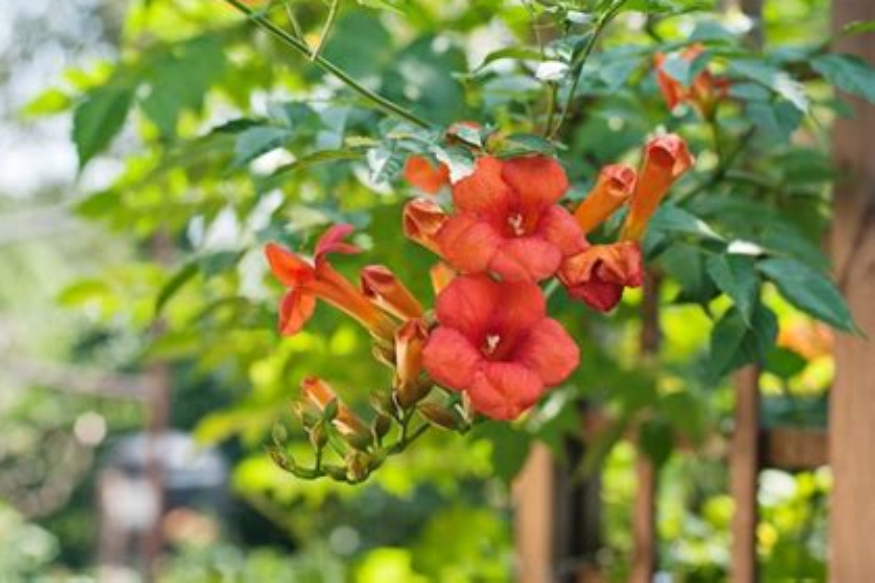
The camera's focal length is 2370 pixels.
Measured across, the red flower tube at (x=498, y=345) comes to two inches.
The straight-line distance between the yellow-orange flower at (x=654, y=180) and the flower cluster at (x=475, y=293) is four inches.
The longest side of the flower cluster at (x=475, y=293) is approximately seven inches.
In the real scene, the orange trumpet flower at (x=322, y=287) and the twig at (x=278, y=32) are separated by four inches, point to point.
